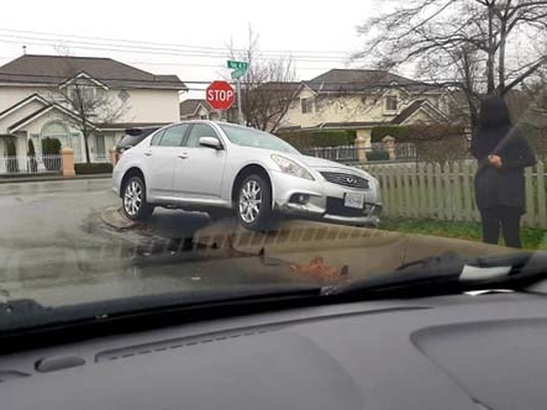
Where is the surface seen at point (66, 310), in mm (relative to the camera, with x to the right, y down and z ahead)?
(-638, 325, 2253)

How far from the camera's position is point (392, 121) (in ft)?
27.7

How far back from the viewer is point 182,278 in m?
5.49

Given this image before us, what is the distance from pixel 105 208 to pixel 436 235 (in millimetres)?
4560

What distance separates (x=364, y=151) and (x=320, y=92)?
1.09m

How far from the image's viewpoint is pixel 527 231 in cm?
642

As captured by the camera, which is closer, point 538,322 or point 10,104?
point 538,322

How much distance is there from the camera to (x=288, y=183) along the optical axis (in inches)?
297

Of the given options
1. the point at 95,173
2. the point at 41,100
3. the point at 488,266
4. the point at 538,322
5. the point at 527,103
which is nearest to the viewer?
the point at 538,322

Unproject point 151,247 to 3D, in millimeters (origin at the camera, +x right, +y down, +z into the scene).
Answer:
(-1194, 416, 7155)

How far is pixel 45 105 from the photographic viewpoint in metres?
5.97

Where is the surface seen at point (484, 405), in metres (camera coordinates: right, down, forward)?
(0.56, 0.53, 1.96)

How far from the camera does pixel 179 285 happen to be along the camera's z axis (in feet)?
15.8

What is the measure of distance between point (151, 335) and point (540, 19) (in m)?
6.54

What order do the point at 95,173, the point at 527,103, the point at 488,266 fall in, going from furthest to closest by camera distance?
1. the point at 95,173
2. the point at 527,103
3. the point at 488,266

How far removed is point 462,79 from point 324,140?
164 centimetres

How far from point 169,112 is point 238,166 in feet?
3.20

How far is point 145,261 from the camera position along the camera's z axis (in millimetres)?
6156

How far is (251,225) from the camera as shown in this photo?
7.61 m

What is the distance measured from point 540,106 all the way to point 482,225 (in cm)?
145

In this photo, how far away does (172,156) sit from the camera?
8.45 meters

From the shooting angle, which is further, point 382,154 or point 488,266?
point 382,154

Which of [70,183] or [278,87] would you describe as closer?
[278,87]
